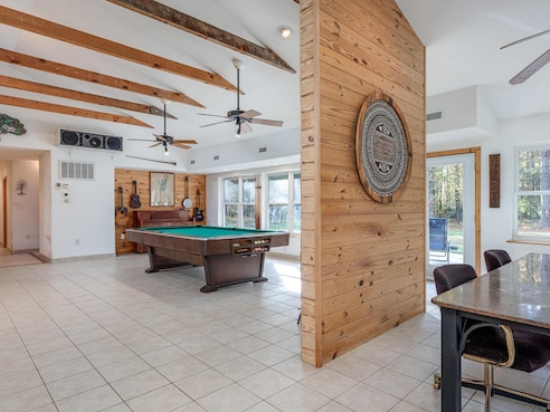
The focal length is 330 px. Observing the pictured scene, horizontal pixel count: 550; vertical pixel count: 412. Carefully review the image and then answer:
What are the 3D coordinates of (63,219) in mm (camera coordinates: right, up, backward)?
(-4662, -306, -7860)

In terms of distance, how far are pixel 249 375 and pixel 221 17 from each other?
12.3ft

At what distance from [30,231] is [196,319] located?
27.0ft

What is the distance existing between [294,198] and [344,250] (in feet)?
17.6

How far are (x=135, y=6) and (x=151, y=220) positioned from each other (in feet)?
20.5

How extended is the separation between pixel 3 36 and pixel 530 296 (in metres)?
6.38

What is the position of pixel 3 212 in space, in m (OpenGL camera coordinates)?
(-8.20, -0.22, -10.97)

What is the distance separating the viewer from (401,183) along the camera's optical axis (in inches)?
132

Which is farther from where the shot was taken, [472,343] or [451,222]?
[451,222]

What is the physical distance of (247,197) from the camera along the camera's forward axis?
9.48 m

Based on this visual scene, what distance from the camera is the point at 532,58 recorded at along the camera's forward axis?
335 cm

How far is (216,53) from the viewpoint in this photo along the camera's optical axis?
474 centimetres

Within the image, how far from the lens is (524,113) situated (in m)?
4.33

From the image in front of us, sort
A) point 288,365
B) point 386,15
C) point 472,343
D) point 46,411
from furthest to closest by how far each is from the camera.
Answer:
point 386,15 > point 288,365 > point 46,411 > point 472,343

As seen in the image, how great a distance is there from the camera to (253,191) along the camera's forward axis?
365 inches

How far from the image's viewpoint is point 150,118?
8145 mm

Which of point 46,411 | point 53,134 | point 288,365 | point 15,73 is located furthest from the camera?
point 53,134

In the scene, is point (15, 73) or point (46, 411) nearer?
point (46, 411)

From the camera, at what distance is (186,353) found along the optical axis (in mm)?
2897

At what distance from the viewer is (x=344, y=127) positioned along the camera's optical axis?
9.06 feet

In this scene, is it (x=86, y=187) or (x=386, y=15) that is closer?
(x=386, y=15)

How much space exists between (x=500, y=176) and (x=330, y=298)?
3.68 m

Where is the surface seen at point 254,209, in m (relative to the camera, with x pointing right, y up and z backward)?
(-0.53, -0.10, -9.22)
